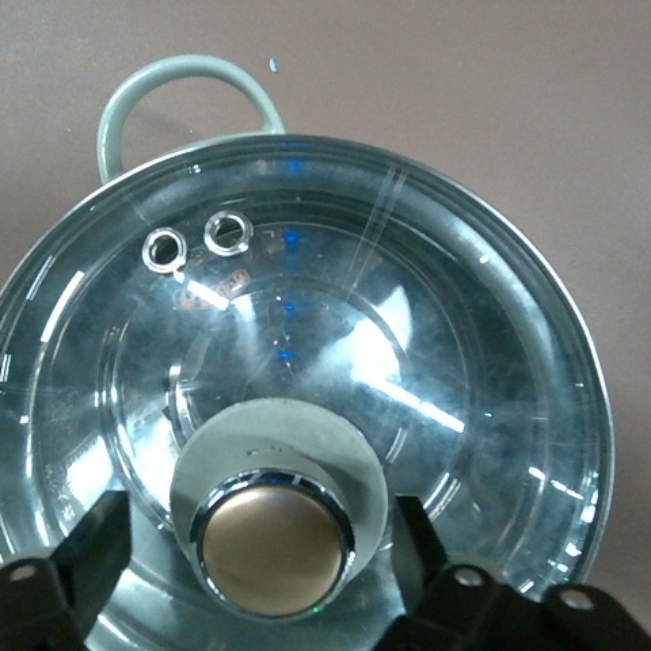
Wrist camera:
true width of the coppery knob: 3.7 centimeters
